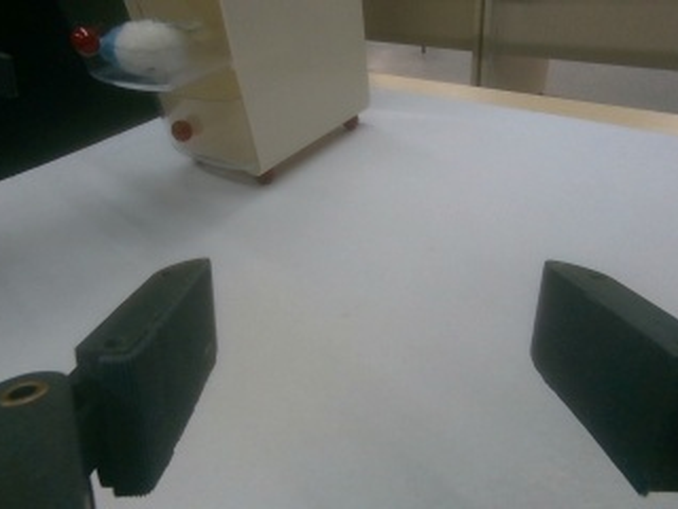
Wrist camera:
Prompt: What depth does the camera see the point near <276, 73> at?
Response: 35.9 cm

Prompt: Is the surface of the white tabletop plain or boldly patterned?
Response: Plain

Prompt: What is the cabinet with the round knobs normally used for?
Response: Storing small items

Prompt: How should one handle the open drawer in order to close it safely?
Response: Push it in gently, keeping its contents inside

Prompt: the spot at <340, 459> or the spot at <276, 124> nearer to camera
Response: the spot at <340, 459>

